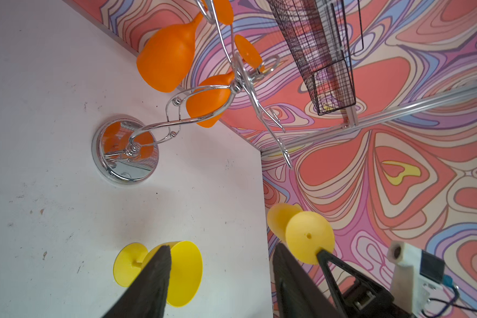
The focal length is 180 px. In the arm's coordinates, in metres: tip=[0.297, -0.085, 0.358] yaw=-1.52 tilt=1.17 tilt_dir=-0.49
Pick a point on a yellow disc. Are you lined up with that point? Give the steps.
Yellow disc: at (310, 236)
Where the gripper would land if lowered vertically: (50, 250)
Offset right in the picture ≈ 0.258 m
Offset up in the picture ≈ 0.017 m
Picture right, in the arm's axes = (cos(yaw), sin(yaw)) = (cos(-1.52), sin(-1.52)) = (0.051, -0.999)
Picture up, in the arm's axes = (-sin(yaw), cos(yaw)) = (0.999, 0.051)
Move = offset right · picture right + offset up · picture up = 0.258 · (0.051, -0.999) + 0.017 · (0.999, 0.051) = (0.030, -0.257) m
Target = tip + move = (0.297, -0.085) + (0.030, -0.257) = (0.327, -0.342) m
Length of the move = √(0.030² + (-0.257)²) = 0.259 m
Lined up (within 0.02 m)? 0.259 ≥ 0.02, so no
